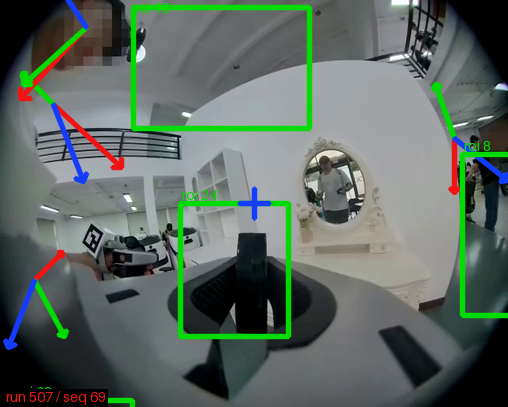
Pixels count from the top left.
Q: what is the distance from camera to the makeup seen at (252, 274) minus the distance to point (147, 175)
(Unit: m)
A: roughly -2.1 meters
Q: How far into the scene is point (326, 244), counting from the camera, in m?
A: roughly 0.8 meters
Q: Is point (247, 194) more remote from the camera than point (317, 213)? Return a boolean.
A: true
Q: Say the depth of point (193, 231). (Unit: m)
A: roughly 2.1 meters
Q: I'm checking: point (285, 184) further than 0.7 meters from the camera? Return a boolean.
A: true
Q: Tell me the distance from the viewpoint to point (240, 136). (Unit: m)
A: roughly 1.4 meters
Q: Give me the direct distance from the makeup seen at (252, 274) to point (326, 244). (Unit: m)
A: roughly 0.9 meters
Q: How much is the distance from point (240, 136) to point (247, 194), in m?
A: roughly 0.7 meters
